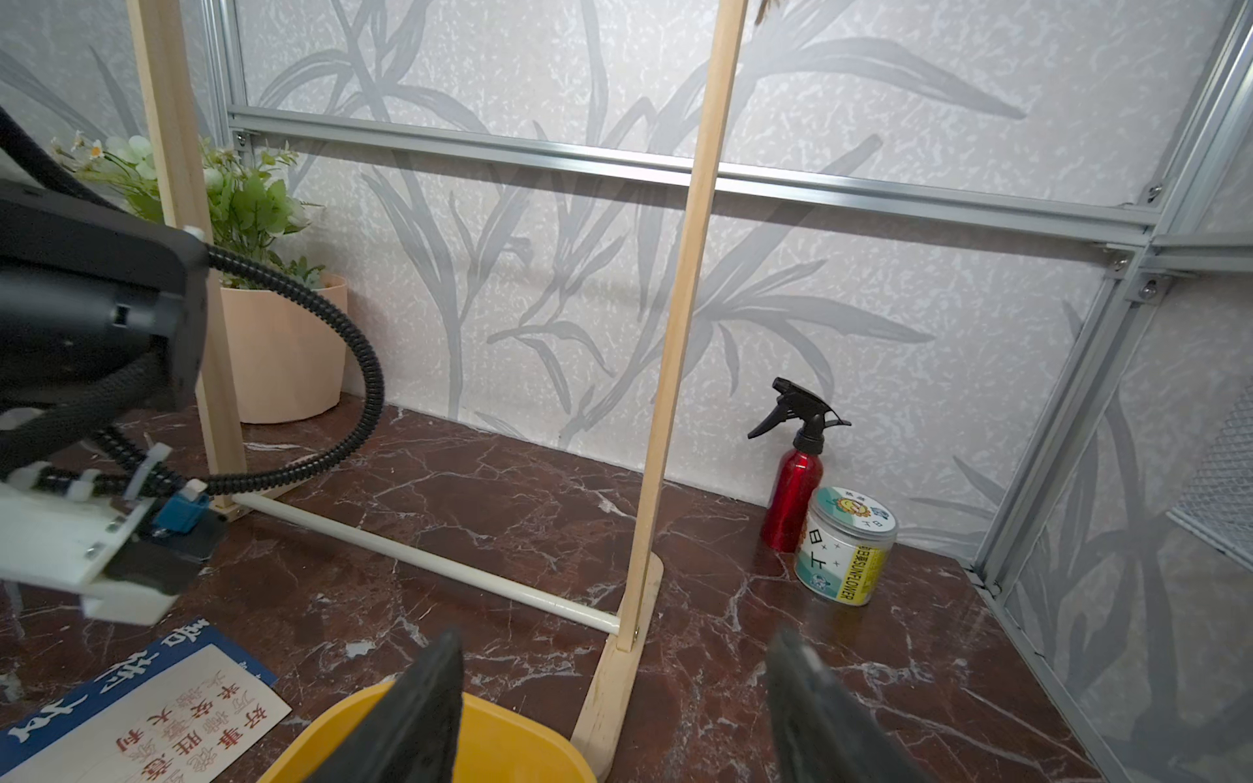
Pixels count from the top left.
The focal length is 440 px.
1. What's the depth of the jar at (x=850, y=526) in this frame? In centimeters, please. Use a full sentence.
From the viewpoint of this photo, the jar at (x=850, y=526) is 43.4 centimeters away.
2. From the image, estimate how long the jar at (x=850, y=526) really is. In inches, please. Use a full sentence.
Measured end to end, the jar at (x=850, y=526) is approximately 4.3 inches.
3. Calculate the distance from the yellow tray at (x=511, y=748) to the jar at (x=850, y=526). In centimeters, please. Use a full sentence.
A straight line from the yellow tray at (x=511, y=748) to the jar at (x=850, y=526) would be 35.3 centimeters long.
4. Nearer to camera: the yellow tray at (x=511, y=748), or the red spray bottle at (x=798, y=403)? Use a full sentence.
Of the two, the yellow tray at (x=511, y=748) and the red spray bottle at (x=798, y=403), the one nearest the camera is the yellow tray.
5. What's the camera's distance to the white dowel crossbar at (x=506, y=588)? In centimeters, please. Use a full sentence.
In camera coordinates, the white dowel crossbar at (x=506, y=588) has a depth of 38.7 centimeters.
